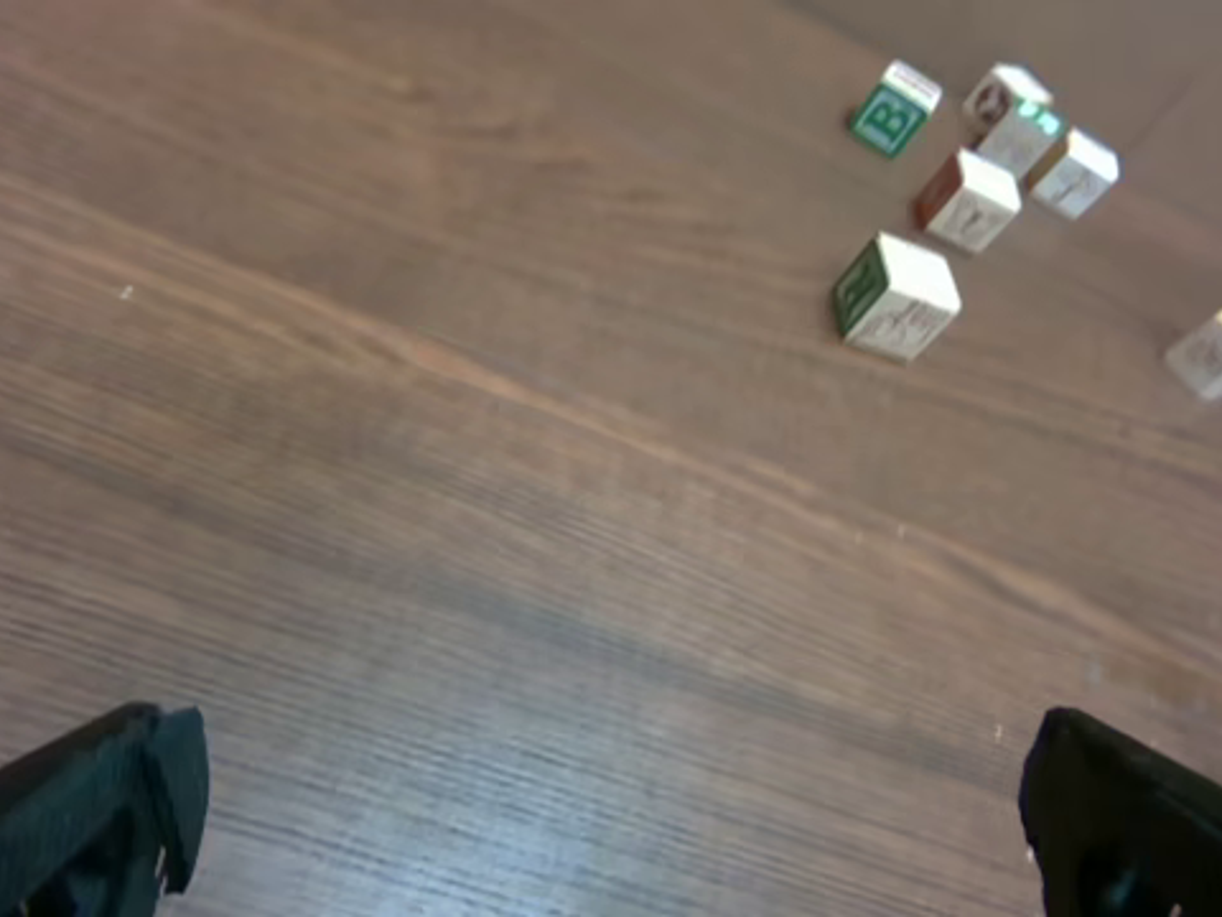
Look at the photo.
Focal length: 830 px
Q: To push the green-faced cube at (894,113) off the farther of the photo's left and right edges, which side of it do I poke, right or left?
A: Right
Q: Would lifting the green-lettered cube at (894,294) straight up in the picture leave it on the right side of the image?
A: Yes
